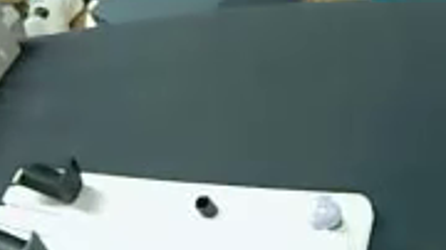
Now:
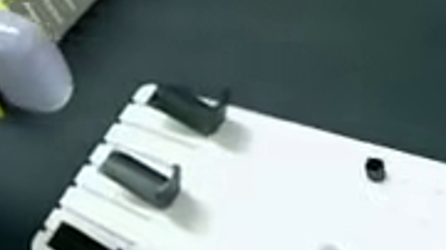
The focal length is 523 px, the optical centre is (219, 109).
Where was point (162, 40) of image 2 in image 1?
[36, 125]
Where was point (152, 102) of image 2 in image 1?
[22, 182]
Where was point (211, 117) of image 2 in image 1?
[65, 185]
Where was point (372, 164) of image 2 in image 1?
[202, 202]
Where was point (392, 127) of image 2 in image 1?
[227, 165]
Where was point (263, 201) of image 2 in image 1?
out of view
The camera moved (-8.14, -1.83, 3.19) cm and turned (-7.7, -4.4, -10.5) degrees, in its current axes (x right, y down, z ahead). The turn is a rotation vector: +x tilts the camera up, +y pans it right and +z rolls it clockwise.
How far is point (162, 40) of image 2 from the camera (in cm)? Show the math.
Match in image 1: (36, 125)
Lens distortion: too large to triangulate
Estimated depth ≈ 45.9 cm
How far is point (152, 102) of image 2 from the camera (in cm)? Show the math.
Match in image 1: (22, 182)
Lens distortion: too large to triangulate
Estimated depth ≈ 36.8 cm
